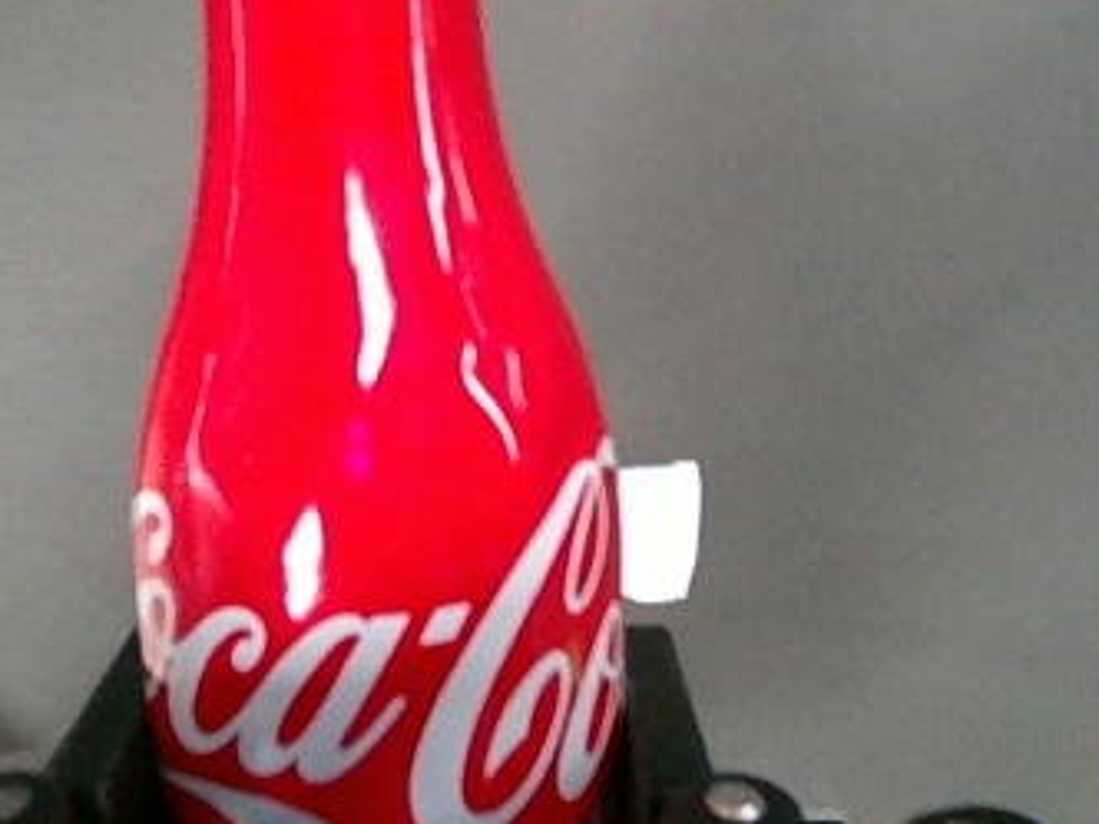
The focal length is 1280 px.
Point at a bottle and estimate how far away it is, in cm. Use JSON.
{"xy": [379, 627], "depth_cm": 10.5}
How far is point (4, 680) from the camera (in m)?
0.269
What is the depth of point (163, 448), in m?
0.114
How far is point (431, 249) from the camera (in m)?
0.108
